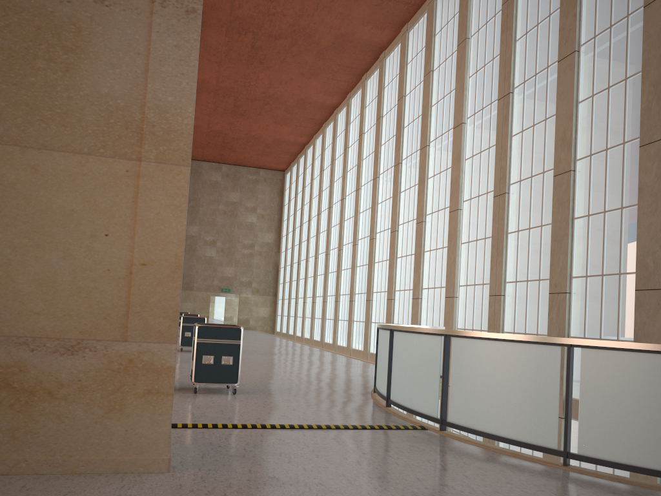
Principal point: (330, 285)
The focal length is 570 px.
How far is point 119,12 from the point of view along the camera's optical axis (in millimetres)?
6570

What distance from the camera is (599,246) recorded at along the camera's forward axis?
15176 millimetres

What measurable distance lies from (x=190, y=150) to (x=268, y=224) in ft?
181

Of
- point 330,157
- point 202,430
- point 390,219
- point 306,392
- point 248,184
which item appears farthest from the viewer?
point 248,184

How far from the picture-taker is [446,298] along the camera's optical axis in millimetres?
23194

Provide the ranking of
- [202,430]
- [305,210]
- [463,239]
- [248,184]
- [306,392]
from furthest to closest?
[248,184], [305,210], [463,239], [306,392], [202,430]

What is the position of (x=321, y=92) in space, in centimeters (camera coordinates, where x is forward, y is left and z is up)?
(3951, 65, 1337)

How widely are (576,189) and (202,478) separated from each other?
45.6 feet

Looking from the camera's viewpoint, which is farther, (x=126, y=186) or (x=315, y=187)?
(x=315, y=187)

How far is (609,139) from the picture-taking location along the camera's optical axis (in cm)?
1514

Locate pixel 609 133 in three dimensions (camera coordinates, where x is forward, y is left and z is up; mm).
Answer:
(15162, -7393, 4035)

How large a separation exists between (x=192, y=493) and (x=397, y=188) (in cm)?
2507

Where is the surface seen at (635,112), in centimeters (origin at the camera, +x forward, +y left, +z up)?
(1432, -764, 433)

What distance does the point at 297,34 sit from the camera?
31.6 m

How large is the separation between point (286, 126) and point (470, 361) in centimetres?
4101

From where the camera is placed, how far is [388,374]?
1219 centimetres

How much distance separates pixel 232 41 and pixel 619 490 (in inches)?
1264

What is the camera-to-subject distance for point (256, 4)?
94.5 ft

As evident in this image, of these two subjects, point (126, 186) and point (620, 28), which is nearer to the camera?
point (126, 186)

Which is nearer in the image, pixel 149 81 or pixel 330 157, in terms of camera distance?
pixel 149 81

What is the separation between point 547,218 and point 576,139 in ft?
8.00

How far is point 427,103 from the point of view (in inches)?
1039

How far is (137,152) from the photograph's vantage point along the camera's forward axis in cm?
657
